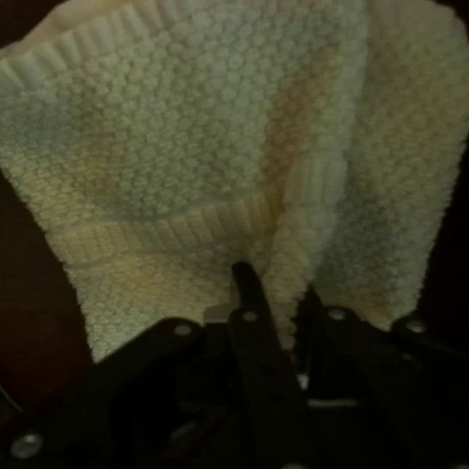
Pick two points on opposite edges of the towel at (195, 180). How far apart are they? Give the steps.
True size: about 14.6 cm
Opposite edges: (8, 180), (455, 180)
Size in the image = 455 - 8 = 447 px
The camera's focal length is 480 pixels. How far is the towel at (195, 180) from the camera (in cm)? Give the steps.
Depth = focal length * true size / size in the image = 480 * 14.6 / 447 = 15.7 cm
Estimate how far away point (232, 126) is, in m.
0.149
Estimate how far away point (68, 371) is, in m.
0.228
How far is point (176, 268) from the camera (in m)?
0.173
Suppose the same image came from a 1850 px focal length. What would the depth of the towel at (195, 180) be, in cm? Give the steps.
Depth = focal length * true size / size in the image = 1850 * 14.6 / 447 = 60.4 cm
